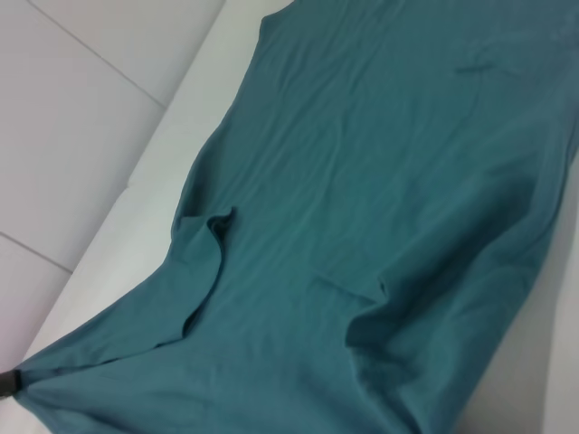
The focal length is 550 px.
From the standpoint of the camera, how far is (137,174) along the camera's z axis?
3.245 feet

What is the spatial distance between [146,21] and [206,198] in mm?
677

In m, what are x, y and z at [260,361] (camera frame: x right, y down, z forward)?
(-0.024, 0.099, 0.382)

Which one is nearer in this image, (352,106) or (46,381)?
(352,106)

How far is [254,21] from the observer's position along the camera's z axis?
0.96 m

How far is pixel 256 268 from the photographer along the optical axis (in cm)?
45.9

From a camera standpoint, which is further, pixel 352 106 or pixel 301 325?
pixel 352 106

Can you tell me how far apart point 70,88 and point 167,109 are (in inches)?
7.08

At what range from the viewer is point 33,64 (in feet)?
3.23

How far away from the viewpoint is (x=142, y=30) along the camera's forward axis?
113.2cm

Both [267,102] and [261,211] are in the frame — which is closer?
[261,211]

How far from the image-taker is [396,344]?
12.14 inches

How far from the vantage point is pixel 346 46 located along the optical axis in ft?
1.92

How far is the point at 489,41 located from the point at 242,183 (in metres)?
0.29

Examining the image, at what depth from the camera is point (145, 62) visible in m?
1.12

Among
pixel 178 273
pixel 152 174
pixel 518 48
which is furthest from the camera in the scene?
pixel 152 174

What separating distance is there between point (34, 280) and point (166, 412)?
0.59 meters

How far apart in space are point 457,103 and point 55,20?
0.89 m

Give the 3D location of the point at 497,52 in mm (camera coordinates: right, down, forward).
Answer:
(137, -113, 375)

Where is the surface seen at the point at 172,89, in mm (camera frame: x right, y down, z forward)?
(-256, -271, 1154)

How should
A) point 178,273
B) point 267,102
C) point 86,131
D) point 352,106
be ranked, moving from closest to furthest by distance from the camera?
point 352,106 < point 178,273 < point 267,102 < point 86,131

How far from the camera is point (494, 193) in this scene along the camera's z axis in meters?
0.31

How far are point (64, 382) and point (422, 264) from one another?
0.49m
